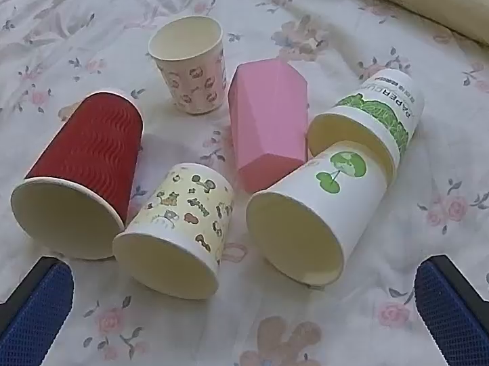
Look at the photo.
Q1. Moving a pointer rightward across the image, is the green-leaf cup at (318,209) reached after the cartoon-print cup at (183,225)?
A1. Yes.

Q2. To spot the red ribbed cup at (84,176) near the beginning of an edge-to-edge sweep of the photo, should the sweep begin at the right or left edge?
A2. Left.

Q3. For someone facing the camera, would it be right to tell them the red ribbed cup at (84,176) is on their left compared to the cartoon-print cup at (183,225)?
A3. No.

